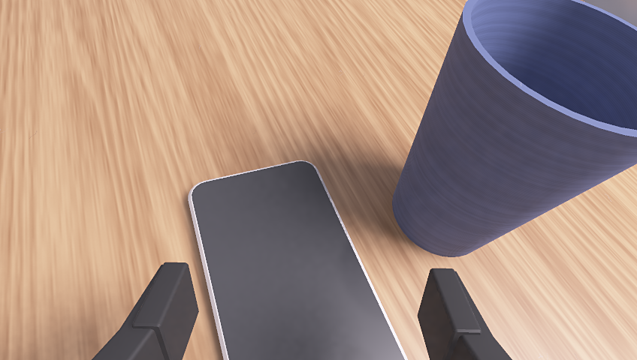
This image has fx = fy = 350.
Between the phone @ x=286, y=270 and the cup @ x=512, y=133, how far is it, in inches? 4.4 inches.
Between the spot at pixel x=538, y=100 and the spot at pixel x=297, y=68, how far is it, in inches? 7.8 inches.
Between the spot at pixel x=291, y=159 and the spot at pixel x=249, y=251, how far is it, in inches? 2.7 inches.
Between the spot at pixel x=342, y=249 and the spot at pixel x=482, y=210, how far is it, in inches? 2.7 inches.
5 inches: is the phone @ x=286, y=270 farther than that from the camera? Yes.
